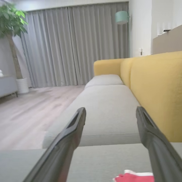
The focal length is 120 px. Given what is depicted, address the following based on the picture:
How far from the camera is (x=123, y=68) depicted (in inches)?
80.04

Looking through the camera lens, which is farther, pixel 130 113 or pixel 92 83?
pixel 92 83

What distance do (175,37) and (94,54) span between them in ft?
8.989

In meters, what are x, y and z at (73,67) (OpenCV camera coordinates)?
(-0.500, -0.662, 3.768)

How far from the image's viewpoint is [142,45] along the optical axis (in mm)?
2035

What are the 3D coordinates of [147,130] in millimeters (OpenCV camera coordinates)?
(37, 26, 76)

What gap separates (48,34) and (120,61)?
221.5 centimetres

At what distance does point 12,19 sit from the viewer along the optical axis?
2935 mm

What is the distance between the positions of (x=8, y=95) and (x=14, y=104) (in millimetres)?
883

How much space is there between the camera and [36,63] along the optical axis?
388.0cm

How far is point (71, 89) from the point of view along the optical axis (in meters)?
3.311

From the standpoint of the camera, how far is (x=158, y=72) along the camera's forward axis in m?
0.585

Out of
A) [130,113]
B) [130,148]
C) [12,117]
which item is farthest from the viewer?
[12,117]

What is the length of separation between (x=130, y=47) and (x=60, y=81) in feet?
7.273

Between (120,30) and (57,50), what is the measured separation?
1.804 m

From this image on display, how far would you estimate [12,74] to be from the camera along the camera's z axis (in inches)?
132.27

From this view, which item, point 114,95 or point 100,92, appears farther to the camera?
point 100,92

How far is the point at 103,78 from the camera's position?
2178 mm

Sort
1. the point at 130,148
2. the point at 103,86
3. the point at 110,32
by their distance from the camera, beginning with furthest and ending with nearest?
the point at 110,32, the point at 103,86, the point at 130,148

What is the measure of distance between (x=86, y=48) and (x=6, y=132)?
9.316 ft

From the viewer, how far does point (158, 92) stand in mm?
565

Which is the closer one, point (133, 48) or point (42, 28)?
point (133, 48)

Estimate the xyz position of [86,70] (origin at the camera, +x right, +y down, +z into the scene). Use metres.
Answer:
(-0.118, -0.588, 3.733)
